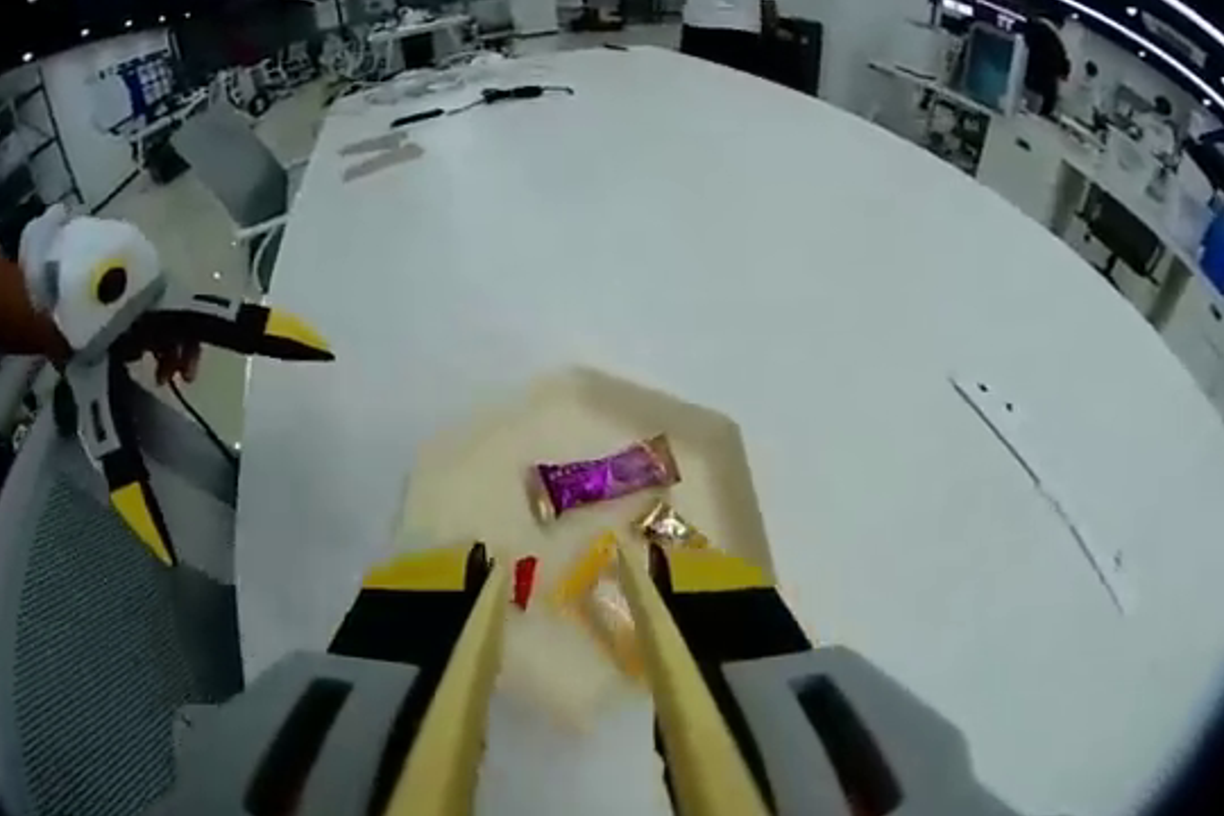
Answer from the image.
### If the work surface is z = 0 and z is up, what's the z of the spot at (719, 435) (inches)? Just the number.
1.0

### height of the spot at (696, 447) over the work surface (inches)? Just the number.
0.6

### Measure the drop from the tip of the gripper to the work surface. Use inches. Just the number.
5.5

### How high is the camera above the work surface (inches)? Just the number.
10.5

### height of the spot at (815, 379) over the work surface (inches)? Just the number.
0.0

